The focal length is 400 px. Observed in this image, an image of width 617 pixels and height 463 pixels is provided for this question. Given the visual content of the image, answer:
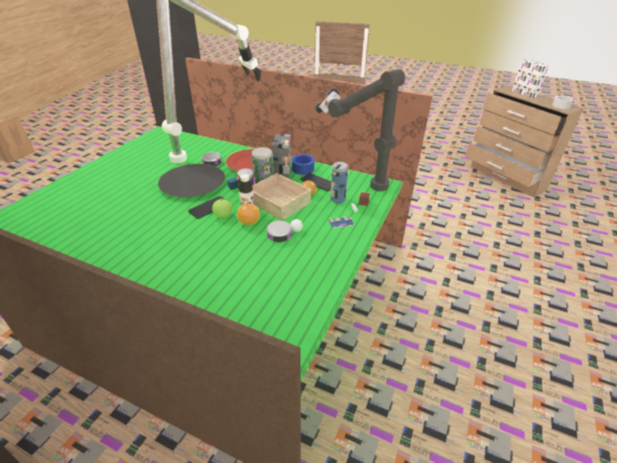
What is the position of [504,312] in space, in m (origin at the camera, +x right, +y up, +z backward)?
(0.937, -0.388, -1.887)

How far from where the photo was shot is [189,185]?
1.610 meters

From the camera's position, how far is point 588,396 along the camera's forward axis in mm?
1557

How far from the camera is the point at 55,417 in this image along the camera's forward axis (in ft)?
4.818

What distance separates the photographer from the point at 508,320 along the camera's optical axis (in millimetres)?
1851

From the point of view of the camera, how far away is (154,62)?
254.2 centimetres

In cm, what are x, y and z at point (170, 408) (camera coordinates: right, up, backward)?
(-47.1, -60.6, -135.4)

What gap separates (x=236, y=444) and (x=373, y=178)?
108.5cm

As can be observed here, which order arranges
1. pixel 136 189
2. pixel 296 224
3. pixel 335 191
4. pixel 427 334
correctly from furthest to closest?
pixel 427 334 > pixel 136 189 > pixel 335 191 > pixel 296 224

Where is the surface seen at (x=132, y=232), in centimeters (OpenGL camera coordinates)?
(-61.0, -0.4, -137.0)

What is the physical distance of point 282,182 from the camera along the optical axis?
1582mm

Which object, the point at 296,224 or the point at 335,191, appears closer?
the point at 296,224

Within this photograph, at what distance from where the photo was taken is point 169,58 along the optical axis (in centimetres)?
153.8

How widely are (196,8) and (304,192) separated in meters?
0.833

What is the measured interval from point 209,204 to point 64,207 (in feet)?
1.771

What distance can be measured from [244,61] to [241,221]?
906 mm

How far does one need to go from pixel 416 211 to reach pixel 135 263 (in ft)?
5.925

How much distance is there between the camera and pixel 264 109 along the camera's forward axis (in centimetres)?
211.8

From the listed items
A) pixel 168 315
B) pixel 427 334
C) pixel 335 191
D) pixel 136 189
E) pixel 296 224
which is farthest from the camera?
pixel 427 334

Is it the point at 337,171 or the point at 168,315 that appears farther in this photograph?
the point at 337,171

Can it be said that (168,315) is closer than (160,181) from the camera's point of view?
Yes

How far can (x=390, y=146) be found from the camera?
1487 mm

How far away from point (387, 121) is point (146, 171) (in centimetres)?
102.8
